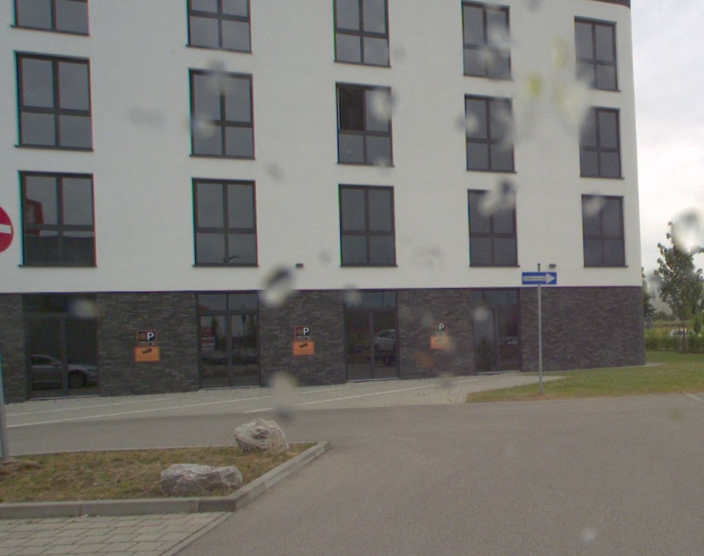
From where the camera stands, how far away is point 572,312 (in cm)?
2069

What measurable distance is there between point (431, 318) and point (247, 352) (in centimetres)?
556

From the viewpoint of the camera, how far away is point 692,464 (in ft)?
19.9

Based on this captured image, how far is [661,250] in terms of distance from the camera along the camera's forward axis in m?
29.0

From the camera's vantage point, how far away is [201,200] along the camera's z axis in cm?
2081

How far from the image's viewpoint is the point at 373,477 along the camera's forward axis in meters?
6.72

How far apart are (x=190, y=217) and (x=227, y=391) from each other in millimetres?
5068

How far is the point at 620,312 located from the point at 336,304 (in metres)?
9.77

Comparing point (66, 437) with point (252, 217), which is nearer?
point (66, 437)

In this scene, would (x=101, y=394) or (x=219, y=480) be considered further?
(x=101, y=394)

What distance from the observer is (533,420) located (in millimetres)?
9871

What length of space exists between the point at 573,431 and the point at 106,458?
5.87 m

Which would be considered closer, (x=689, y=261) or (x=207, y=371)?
(x=207, y=371)

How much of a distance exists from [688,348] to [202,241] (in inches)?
866

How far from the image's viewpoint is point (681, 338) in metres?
31.3

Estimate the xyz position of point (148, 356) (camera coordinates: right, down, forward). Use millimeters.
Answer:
(-5352, 2261, 20037)

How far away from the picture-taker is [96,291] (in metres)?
20.1

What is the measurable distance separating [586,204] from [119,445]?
16809 mm

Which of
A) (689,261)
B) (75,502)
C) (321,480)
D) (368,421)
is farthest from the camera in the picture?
(689,261)

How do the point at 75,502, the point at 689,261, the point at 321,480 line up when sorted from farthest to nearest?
1. the point at 689,261
2. the point at 321,480
3. the point at 75,502

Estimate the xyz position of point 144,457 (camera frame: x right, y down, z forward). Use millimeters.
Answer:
(-2254, 2078, 8175)

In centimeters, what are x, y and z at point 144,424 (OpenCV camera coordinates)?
(-358, 271, 1307)

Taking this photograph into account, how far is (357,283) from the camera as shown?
20.5 meters
